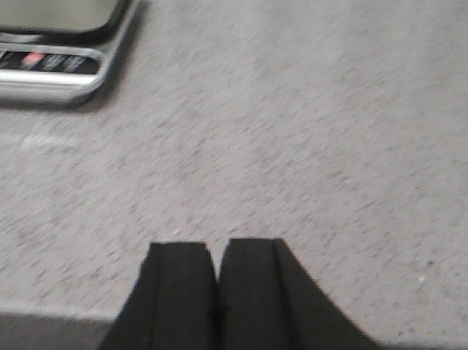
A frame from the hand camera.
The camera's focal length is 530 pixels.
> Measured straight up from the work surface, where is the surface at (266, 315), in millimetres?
130 millimetres
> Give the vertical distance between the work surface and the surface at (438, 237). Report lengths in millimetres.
0 millimetres
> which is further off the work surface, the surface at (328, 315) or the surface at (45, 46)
The surface at (328, 315)
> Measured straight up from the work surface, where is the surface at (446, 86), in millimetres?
0 millimetres
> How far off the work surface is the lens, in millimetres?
205 millimetres
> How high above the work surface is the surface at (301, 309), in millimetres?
133 millimetres
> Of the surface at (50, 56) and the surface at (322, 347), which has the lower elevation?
The surface at (50, 56)
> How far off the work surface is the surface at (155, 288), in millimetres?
129 millimetres
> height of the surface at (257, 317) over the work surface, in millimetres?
130 millimetres
